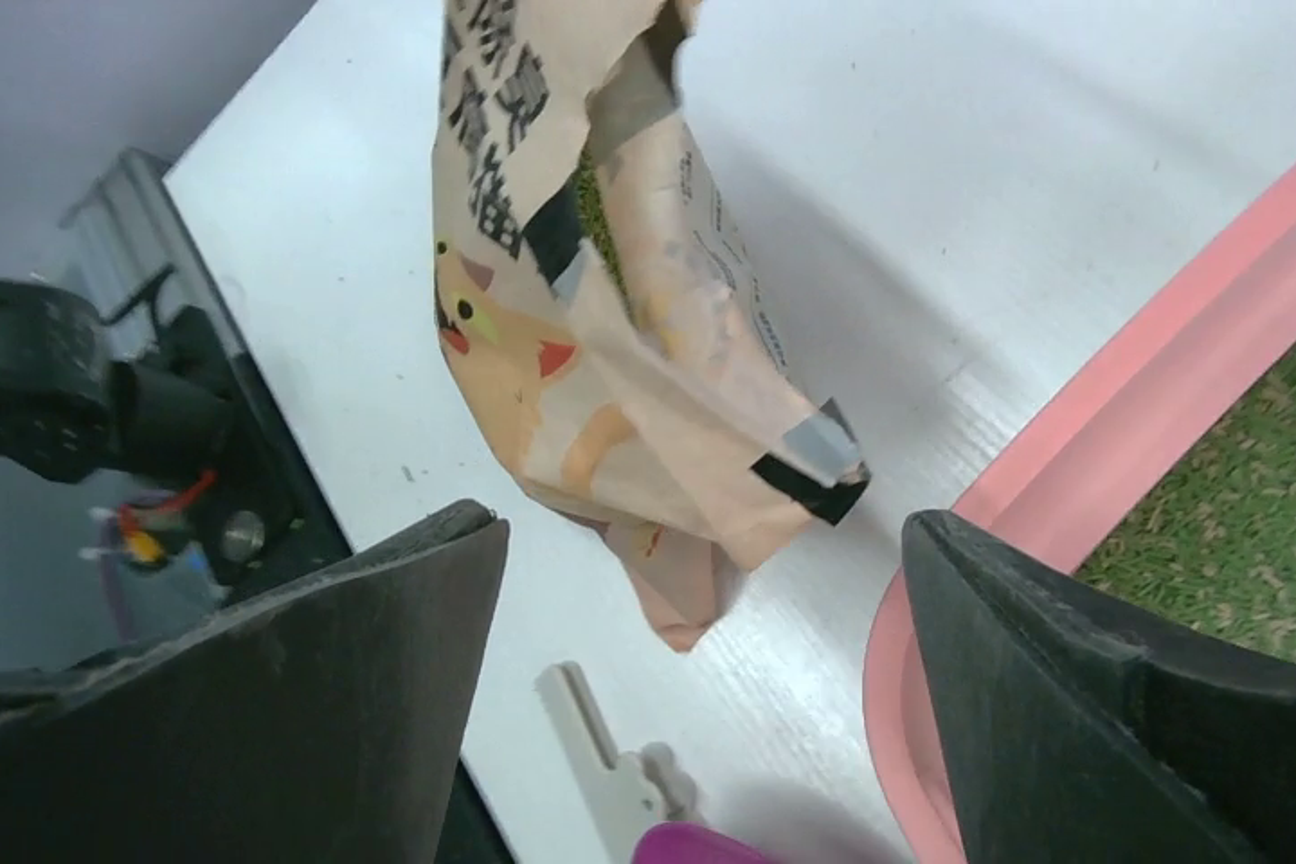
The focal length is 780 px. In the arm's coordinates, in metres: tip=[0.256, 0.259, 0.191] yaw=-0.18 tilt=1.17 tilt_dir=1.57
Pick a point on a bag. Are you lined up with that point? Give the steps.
Bag: pixel (652, 427)
Spot straight below the gripper: (786, 551)
Error right in the picture ≈ -0.030 m
Error up in the picture ≈ 0.031 m
Picture right, in the arm's axes = (cos(yaw), sin(yaw)) = (cos(-0.18), sin(-0.18)) = (0.984, -0.179)
Picture up, in the arm's axes = (-sin(yaw), cos(yaw)) = (0.179, 0.984)
Move = error right * picture right + error up * picture up = -0.030 * (0.984, -0.179) + 0.031 * (0.179, 0.984) = (-0.024, 0.036) m
Goal = tip + move = (0.256, 0.259) + (-0.024, 0.036) = (0.232, 0.295) m
Length of the move = sqrt((-0.024)^2 + 0.036^2) = 0.043 m
Lined up (within 0.02 m)? 0.043 >= 0.02, so no
